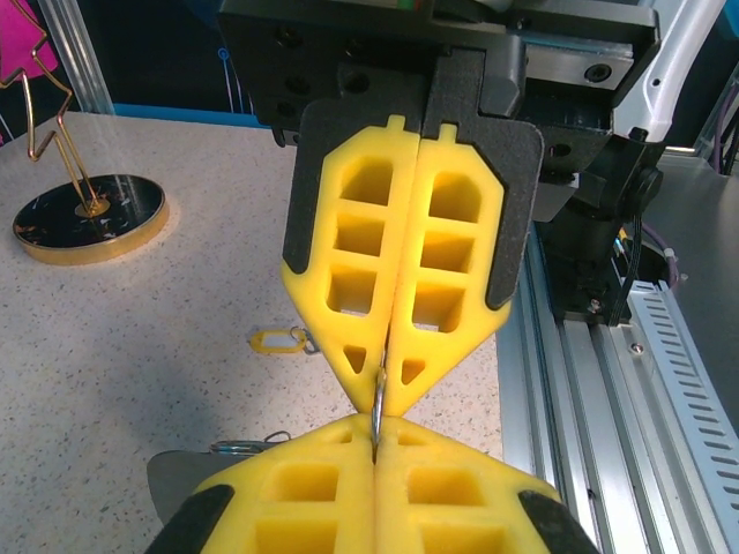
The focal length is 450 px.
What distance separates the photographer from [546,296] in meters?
0.440

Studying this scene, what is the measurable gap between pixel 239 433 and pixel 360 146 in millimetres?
285

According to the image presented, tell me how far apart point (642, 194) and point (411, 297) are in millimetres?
369

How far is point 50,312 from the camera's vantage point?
409mm

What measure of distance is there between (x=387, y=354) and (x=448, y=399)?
273 millimetres

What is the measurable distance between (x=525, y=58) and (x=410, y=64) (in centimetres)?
2.6

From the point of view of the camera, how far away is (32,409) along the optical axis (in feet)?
1.100

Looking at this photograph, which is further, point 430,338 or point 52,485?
point 52,485

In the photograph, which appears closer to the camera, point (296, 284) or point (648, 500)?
point (296, 284)

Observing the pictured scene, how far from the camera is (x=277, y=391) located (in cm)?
35.2

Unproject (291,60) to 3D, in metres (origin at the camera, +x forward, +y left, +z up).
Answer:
(0.108, 0.019, 0.052)

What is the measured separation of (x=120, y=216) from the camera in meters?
0.493

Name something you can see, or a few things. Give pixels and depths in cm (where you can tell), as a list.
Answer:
- yellow plastic tag (277, 341): 38.8 cm
- thin greyish metal keyring (378, 404)

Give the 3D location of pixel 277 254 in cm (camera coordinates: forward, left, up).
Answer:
(48.0, 9.8, 2.3)

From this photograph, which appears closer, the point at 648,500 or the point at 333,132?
the point at 333,132

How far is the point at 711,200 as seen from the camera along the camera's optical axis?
22.87 inches

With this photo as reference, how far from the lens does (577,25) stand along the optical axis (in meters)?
0.103

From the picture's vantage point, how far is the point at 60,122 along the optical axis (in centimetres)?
45.3
